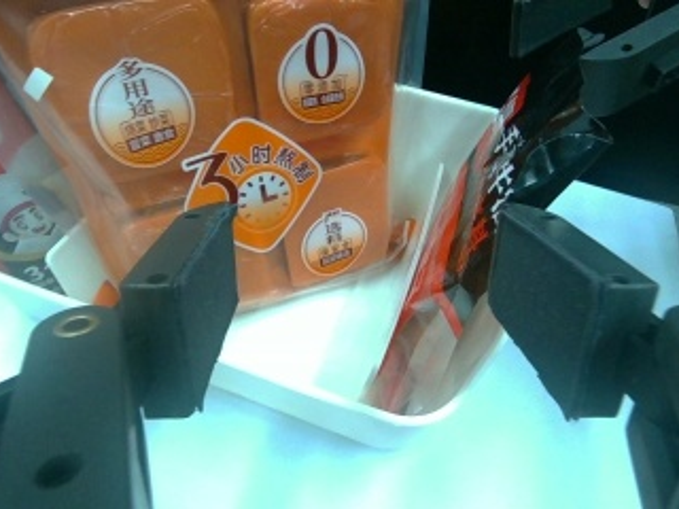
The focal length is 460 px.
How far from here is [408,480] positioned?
0.643ft

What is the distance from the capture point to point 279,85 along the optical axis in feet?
0.56

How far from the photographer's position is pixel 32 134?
6.76 inches

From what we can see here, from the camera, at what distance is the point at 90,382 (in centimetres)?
6.0

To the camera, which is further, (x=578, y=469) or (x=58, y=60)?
(x=578, y=469)

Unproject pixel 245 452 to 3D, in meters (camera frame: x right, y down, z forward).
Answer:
(-0.041, 0.085, 0.196)

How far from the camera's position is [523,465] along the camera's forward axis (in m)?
0.20

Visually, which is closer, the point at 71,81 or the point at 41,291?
the point at 71,81

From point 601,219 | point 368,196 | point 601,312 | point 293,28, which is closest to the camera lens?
point 601,312

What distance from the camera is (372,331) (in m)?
0.24

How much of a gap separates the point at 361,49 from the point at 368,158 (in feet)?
0.16

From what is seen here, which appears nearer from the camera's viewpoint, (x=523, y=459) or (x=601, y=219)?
(x=523, y=459)

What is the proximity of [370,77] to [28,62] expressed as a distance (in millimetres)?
118

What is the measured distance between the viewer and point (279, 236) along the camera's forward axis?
207mm

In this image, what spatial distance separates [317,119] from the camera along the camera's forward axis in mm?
186

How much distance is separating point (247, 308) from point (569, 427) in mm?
165

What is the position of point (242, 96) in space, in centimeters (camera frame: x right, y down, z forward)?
(-3.5, -5.8, 16.8)

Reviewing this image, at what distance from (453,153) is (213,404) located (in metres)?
0.17

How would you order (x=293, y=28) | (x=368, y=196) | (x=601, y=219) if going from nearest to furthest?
(x=293, y=28) → (x=368, y=196) → (x=601, y=219)

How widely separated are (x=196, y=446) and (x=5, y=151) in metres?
0.14

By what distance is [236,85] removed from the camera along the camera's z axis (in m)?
0.17

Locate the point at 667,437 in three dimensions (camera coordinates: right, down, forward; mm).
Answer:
(44, 25, 62)

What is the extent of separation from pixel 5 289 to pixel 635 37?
244 millimetres
